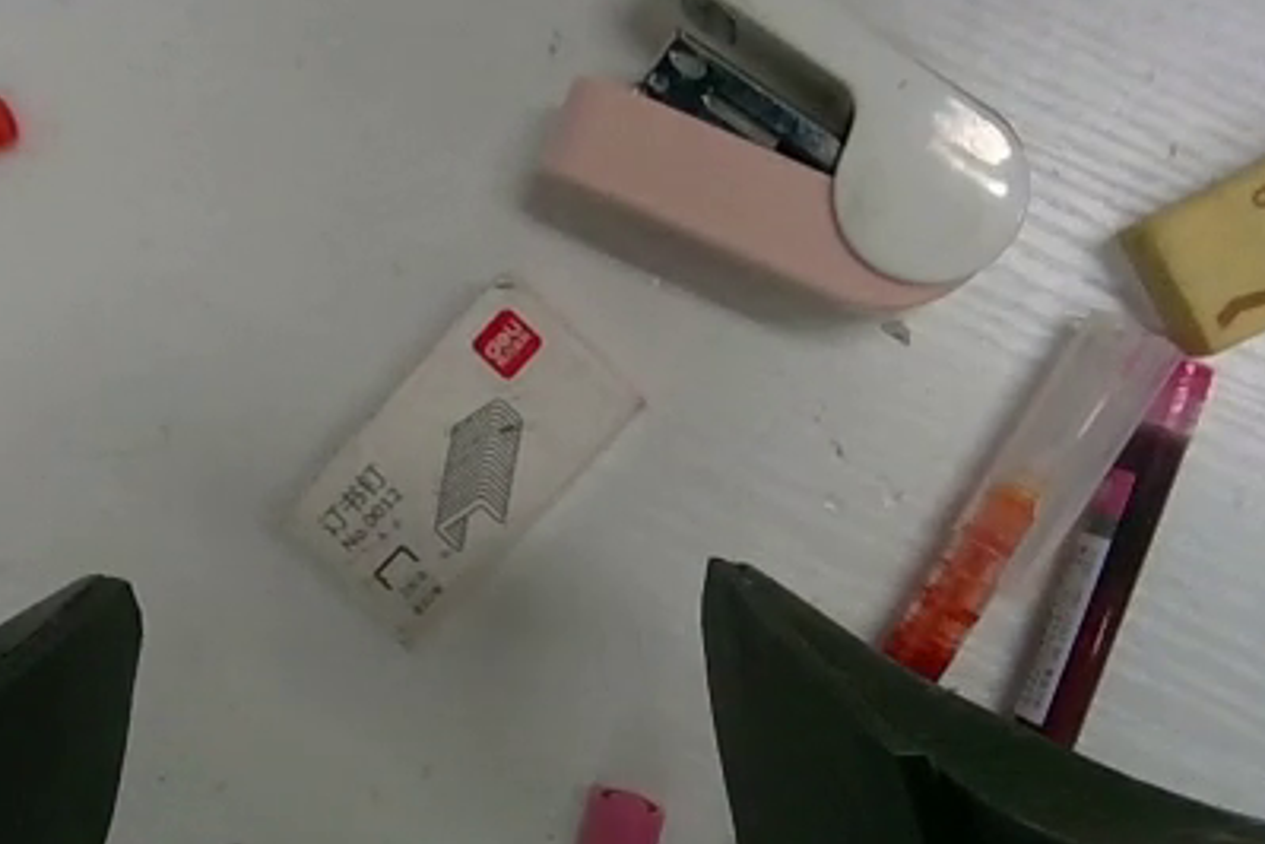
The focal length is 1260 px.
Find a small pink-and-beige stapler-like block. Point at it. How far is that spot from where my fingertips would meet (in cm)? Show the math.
Where the fingertips would meet: pixel (418, 596), depth ≈ 14.9 cm
Small pink-and-beige stapler-like block: pixel (784, 138), depth ≈ 18.1 cm
Ahead = object depth - fingertip depth = 18.1 - 14.9 = 3.2 cm
Right of the fingertips ≈ 5.2 cm
Down from the fingertips ≈ -6.2 cm
Distance = √(ahead² + right² + down²) = √(3.2² + 5.2² + (-6.2)²) = 8.7 cm
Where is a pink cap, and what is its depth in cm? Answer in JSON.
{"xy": [622, 823], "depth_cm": 20.2}
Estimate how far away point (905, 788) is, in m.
0.082
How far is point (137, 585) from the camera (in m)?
0.220
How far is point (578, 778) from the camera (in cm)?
20.8
